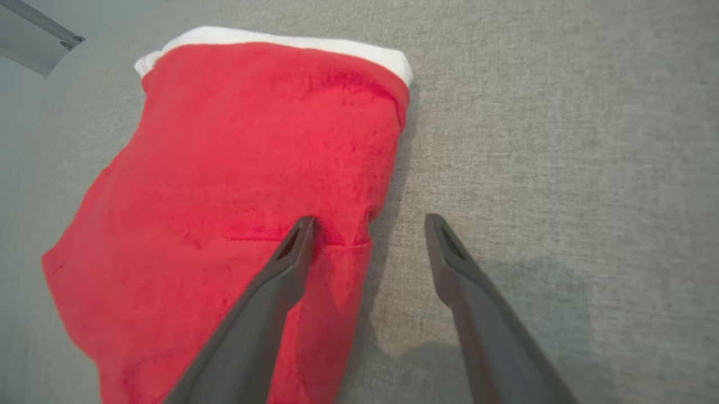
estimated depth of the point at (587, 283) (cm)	9.3
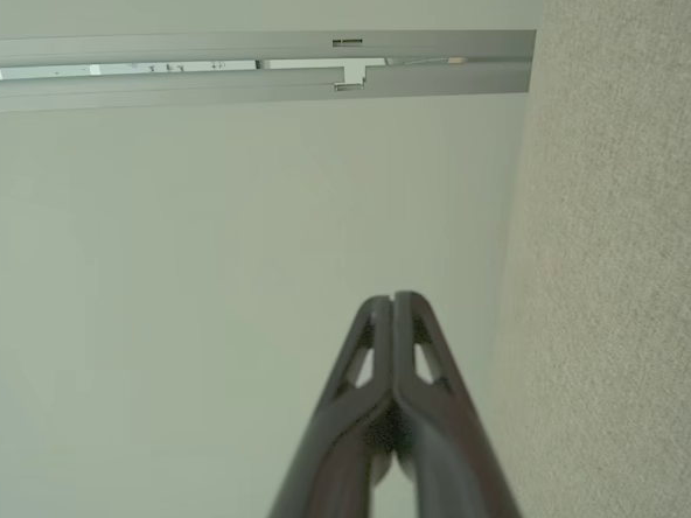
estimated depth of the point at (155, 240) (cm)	78.0
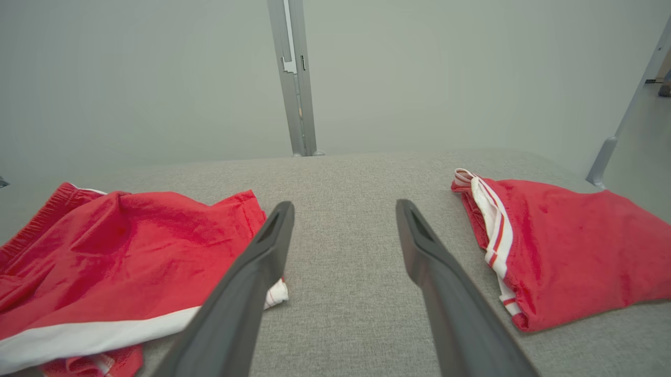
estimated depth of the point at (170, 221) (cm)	25.9
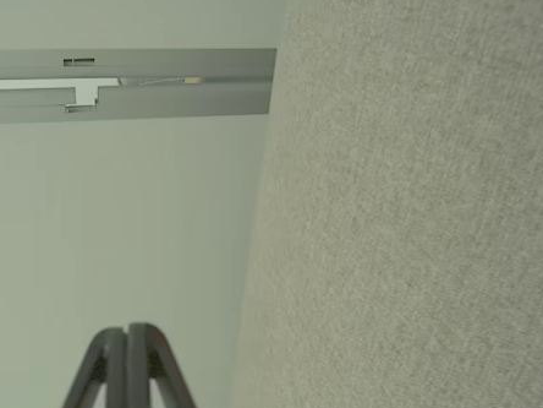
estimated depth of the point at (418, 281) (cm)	23.3
